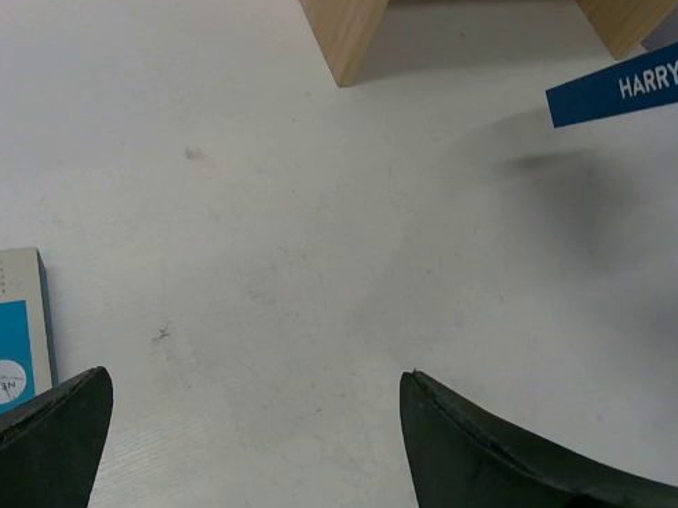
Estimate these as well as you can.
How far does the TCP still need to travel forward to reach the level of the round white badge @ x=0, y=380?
Around 0.101 meters to go.
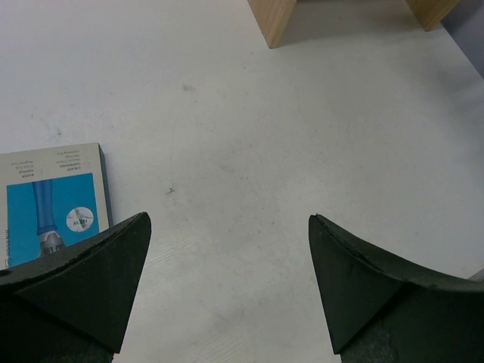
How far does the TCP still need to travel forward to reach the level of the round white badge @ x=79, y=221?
Around 0.094 meters to go.
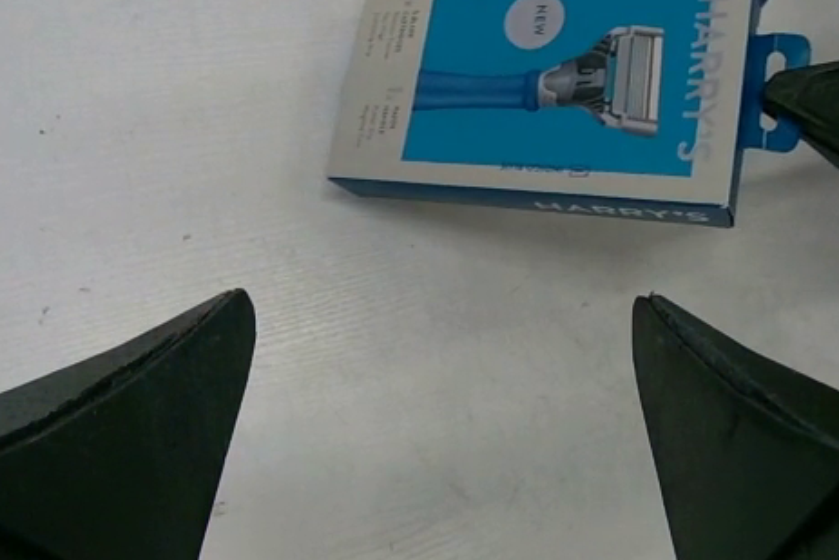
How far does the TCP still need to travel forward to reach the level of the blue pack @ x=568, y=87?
Around 0.160 meters to go.
